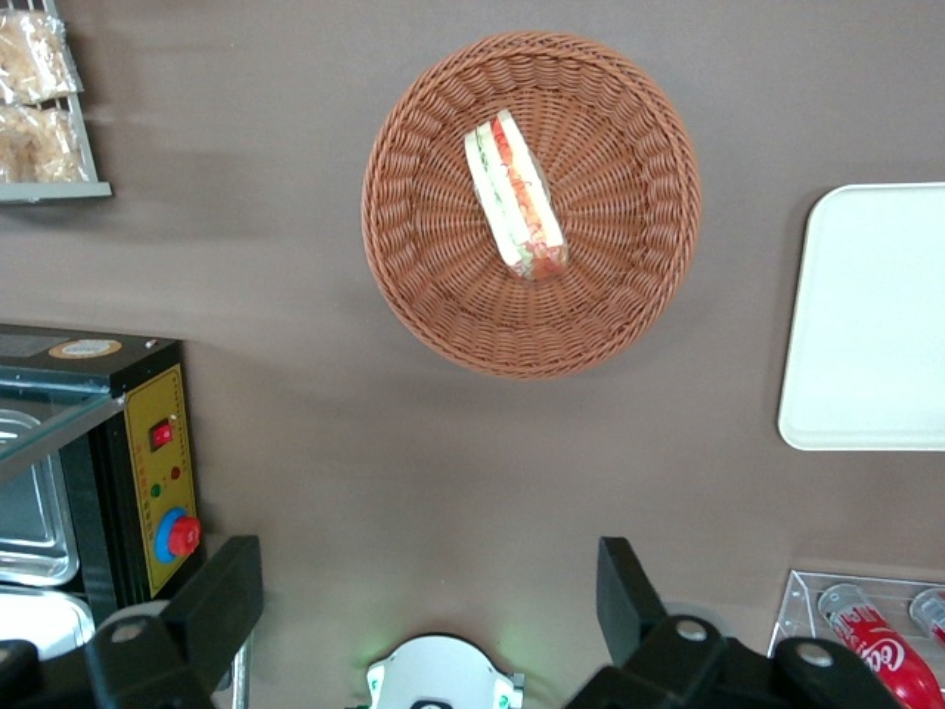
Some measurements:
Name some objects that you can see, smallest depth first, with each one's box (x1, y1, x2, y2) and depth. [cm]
- wrapped sandwich: [465, 111, 568, 281]; 45.6 cm
- brown wicker basket: [362, 32, 701, 378]; 51.6 cm
- packaged bread: [0, 106, 89, 182]; 52.6 cm
- black toaster oven: [0, 325, 204, 640]; 53.5 cm
- gray wire rack: [0, 0, 112, 204]; 54.8 cm
- white tray: [778, 183, 945, 451]; 57.2 cm
- silver metal tray: [0, 400, 78, 586]; 58.5 cm
- silver metal tray: [0, 586, 94, 660]; 59.9 cm
- red soda can: [818, 583, 945, 709]; 63.0 cm

